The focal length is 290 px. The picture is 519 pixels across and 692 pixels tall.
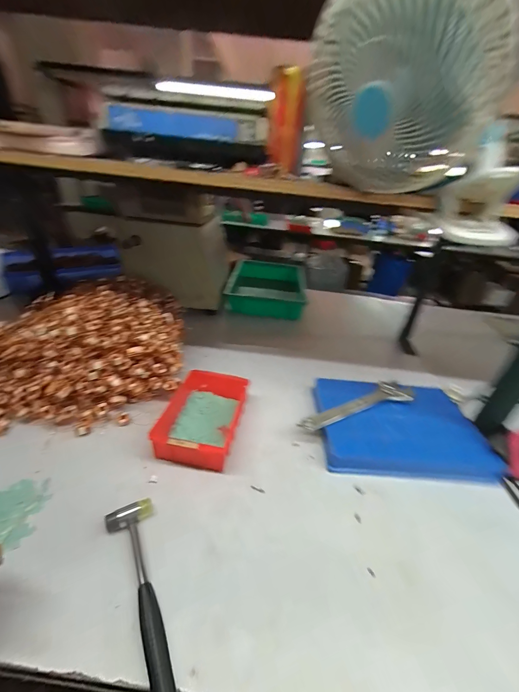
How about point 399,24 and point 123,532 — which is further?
point 123,532

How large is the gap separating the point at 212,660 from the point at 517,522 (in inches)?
18.68

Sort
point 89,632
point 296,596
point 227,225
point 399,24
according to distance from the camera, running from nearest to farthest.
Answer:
point 399,24
point 89,632
point 296,596
point 227,225

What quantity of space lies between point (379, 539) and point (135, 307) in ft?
2.05

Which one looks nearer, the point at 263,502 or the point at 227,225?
the point at 263,502

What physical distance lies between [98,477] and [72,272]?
2.748 feet

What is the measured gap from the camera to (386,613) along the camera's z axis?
0.35 meters

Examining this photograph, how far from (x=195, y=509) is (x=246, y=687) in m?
0.19

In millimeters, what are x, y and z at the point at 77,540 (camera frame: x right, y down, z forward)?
(-239, 255, 377)

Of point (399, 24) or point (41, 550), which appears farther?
point (41, 550)

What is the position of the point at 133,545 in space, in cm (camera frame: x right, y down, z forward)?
(-16.9, 26.7, 38.4)

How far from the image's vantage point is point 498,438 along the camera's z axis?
21.07 inches

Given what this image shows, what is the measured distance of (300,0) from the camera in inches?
23.68

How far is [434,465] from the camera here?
0.52 meters

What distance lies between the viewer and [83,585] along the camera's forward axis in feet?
1.12

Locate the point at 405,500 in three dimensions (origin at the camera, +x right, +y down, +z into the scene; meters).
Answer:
(0.239, 0.254, 0.472)

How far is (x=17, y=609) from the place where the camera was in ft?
1.04

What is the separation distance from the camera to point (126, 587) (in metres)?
0.35

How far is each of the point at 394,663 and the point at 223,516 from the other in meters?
0.25

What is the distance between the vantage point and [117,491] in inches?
17.41

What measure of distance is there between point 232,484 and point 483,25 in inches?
23.14

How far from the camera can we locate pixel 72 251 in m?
1.21

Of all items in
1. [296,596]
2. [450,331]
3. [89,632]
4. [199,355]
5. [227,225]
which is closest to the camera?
[89,632]
